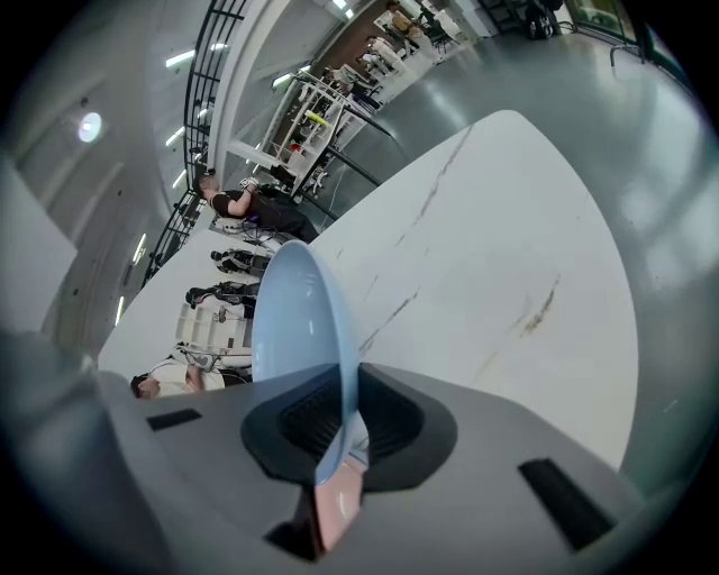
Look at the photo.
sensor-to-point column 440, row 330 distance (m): 0.14
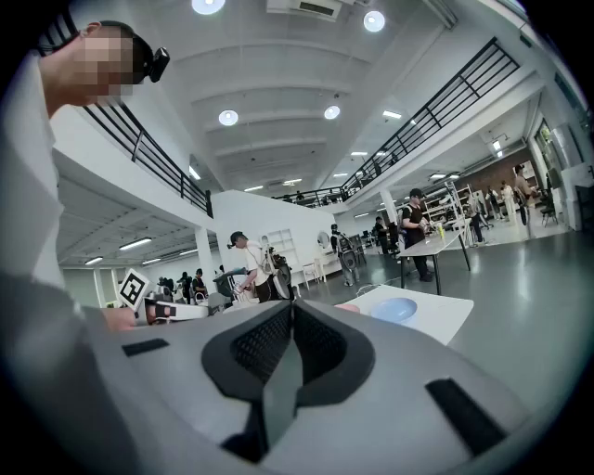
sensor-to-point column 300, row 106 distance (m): 4.24
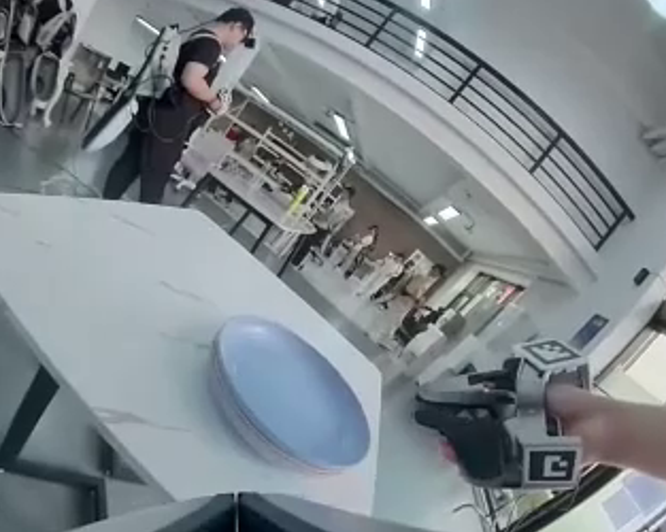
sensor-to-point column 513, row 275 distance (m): 5.34
